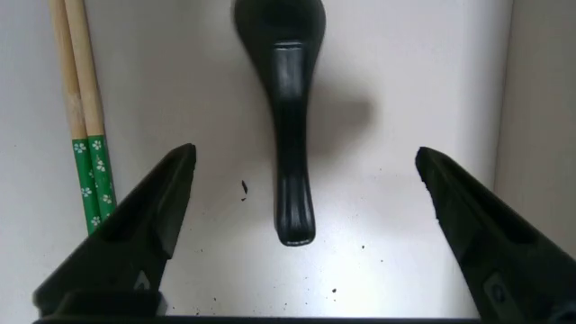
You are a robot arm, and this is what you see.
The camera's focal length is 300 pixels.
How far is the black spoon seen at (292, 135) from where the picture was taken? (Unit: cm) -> Somewhere near 14.7 centimeters.
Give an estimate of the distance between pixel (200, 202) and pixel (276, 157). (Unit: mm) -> Straight line: 48 millimeters.
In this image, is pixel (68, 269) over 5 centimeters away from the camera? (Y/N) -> Y
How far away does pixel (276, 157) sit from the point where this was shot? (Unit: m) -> Roughly 0.153 meters.
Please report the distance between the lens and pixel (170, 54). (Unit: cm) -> That's 14.2 centimeters.
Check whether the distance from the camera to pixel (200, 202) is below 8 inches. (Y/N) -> Y
